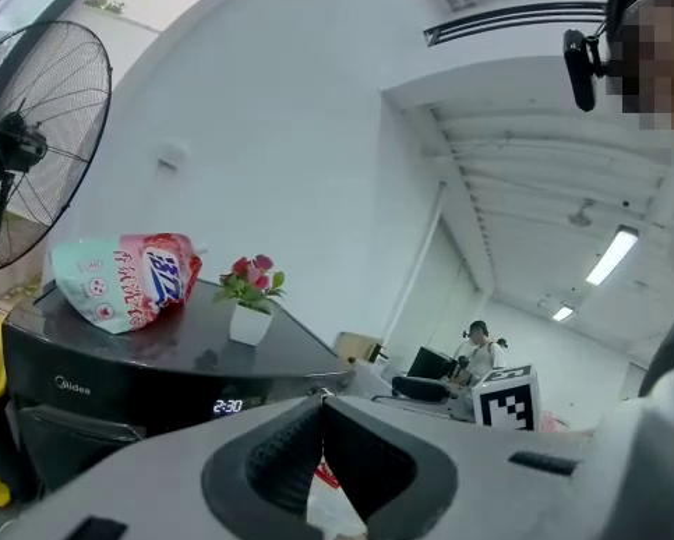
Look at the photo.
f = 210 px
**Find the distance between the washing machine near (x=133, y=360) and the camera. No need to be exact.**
Approx. 158mm

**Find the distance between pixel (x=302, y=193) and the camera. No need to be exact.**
Approx. 1097mm

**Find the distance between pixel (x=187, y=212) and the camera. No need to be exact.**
Approx. 765mm

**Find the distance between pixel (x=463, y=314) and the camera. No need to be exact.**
Approx. 4197mm

